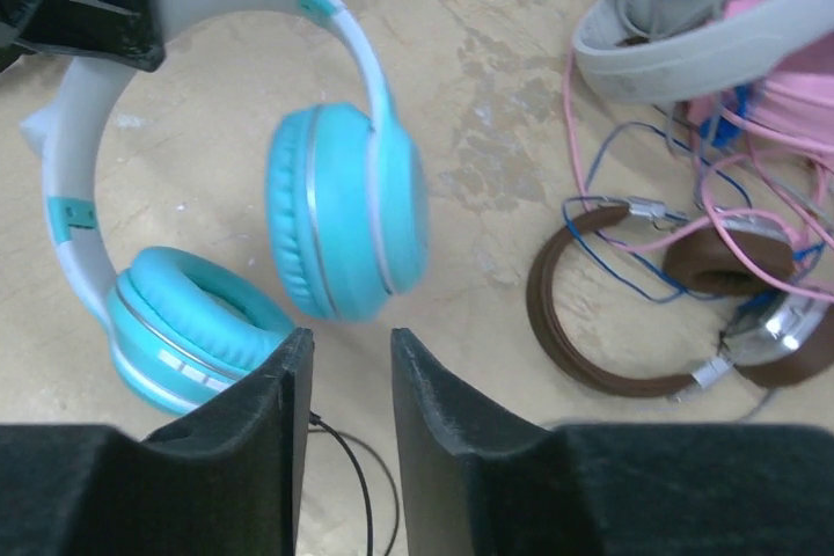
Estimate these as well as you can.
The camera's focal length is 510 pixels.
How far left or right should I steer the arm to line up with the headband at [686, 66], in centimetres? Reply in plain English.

The left-right offset of the headband at [686, 66] with respect to the end effector is 21.8cm right.

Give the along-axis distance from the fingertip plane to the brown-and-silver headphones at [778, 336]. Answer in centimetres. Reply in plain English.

To be level with the brown-and-silver headphones at [778, 336], the gripper must still advance 10.8cm.

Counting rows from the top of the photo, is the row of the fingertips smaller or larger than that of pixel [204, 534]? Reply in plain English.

The row number is smaller for the fingertips.

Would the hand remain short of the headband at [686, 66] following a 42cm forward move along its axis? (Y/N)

N

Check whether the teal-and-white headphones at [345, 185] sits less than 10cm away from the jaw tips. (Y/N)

Y

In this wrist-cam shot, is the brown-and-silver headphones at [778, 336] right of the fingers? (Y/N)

Y

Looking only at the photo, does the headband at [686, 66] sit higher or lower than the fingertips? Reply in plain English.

In the photo, the headband at [686, 66] appears higher than the fingertips.

